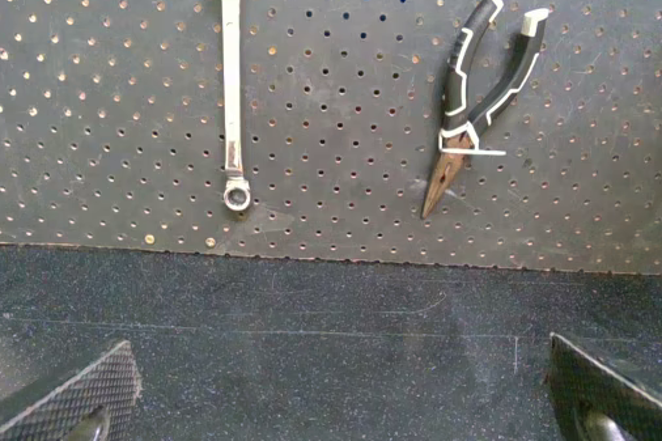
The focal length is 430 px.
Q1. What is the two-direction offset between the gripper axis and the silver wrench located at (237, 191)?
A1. Left: 9.3 centimetres, down: 7.0 centimetres

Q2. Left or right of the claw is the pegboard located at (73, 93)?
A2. Left

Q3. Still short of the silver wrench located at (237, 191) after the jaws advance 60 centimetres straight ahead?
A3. No

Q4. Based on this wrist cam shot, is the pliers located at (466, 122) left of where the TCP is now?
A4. No

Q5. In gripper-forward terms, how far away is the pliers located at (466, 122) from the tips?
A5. Around 24.7 centimetres

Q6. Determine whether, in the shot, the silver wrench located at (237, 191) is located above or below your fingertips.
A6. Above

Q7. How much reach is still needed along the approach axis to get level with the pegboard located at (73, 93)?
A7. Around 23.7 centimetres

